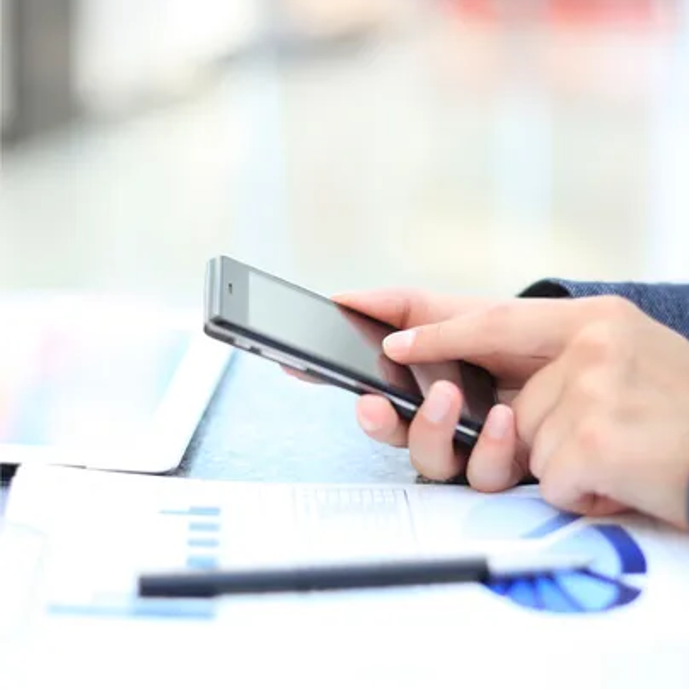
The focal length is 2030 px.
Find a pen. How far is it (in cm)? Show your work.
Position in the image: (350, 575)
Edges: (138, 585), (589, 561)
Apparent size = sqrt((589 - 138)^2 + (585 - 561)^2) = 452 px
Actual size ≈ 13.9 cm
Depth = focal length * actual size / apparent size = 2030 * 13.9 / 452 = 62.4 cm
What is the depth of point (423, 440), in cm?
72.2
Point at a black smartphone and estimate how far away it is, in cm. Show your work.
Position in the image: (330, 343)
Edges: (207, 289), (486, 411)
Apparent size = sqrt((486 - 207)^2 + (411 - 289)^2) = 305 px
Actual size ≈ 10.7 cm
Depth = focal length * actual size / apparent size = 2030 * 10.7 / 305 = 71.2 cm
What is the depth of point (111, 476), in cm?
71.5
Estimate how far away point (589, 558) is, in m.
0.660
